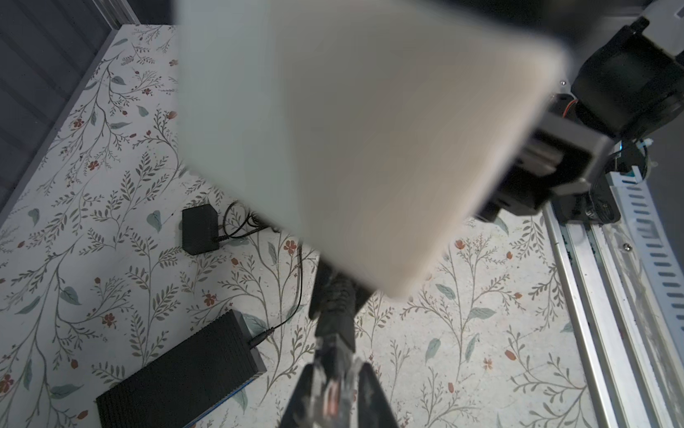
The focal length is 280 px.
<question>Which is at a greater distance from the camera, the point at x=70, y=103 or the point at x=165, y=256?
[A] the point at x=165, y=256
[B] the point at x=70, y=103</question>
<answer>B</answer>
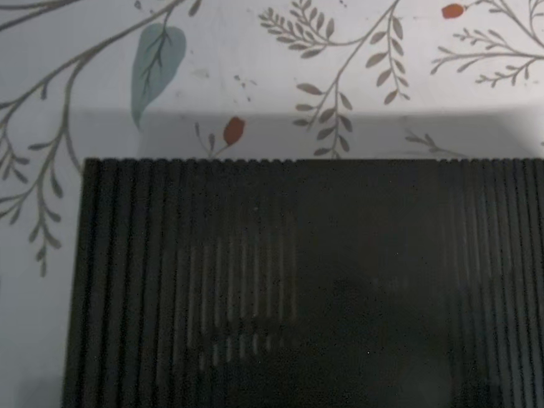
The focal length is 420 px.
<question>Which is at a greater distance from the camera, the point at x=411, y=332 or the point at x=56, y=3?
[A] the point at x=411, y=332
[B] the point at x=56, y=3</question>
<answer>B</answer>
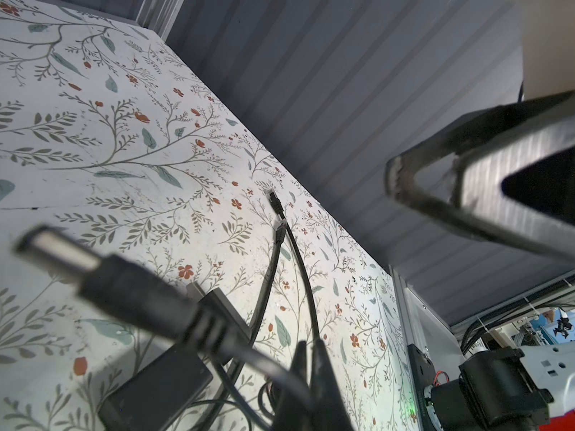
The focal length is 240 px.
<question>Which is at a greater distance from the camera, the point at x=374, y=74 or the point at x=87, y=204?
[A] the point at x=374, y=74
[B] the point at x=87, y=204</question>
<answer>A</answer>
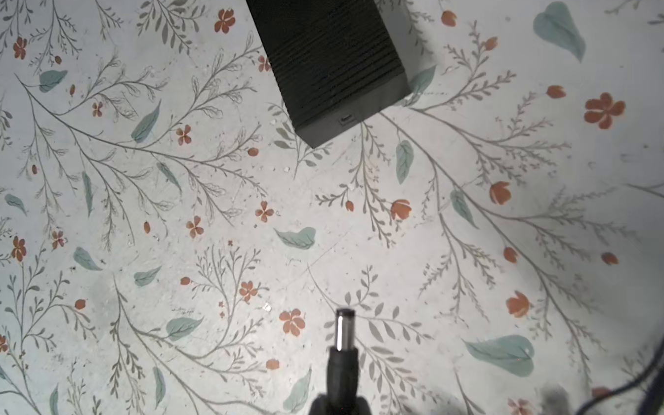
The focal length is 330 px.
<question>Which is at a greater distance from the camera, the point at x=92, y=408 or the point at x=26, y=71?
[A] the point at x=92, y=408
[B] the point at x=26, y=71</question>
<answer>B</answer>
